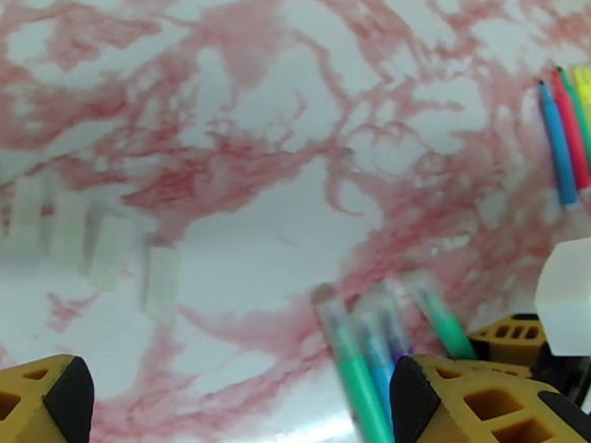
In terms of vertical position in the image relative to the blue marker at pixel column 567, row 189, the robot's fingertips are further down.
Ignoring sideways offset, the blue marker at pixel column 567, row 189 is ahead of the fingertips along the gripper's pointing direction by 200 mm.
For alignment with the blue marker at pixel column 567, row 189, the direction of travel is right.
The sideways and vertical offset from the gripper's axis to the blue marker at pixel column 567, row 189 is 290 mm right and 70 mm down.
